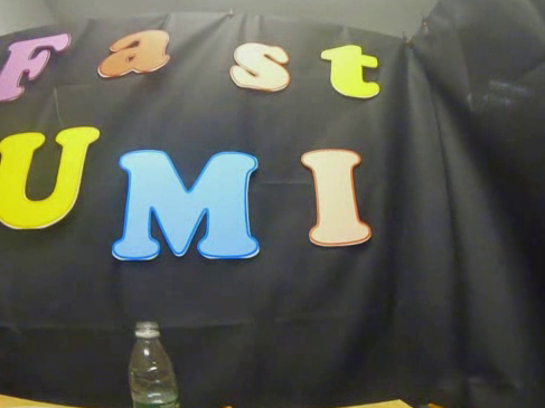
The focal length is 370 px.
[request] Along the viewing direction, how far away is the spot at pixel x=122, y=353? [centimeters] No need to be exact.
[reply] 71 cm
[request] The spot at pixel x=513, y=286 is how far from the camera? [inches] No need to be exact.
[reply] 26 in
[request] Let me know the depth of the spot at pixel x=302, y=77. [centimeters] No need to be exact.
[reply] 101 cm
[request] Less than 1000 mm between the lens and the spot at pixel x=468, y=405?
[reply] Yes
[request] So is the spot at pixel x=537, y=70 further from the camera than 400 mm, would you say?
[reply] Yes
